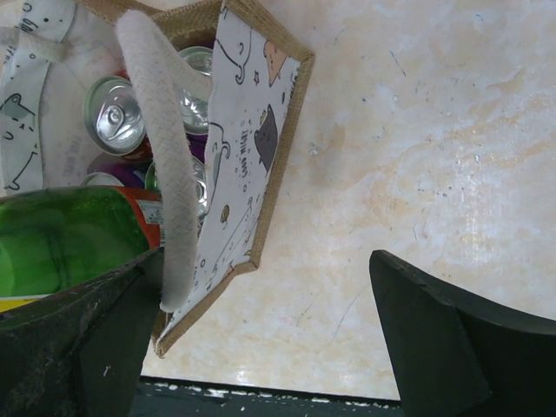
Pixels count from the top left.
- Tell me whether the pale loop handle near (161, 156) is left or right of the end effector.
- left
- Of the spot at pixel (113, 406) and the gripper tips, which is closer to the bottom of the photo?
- the spot at pixel (113, 406)
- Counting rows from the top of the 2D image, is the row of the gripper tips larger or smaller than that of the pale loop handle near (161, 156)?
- larger
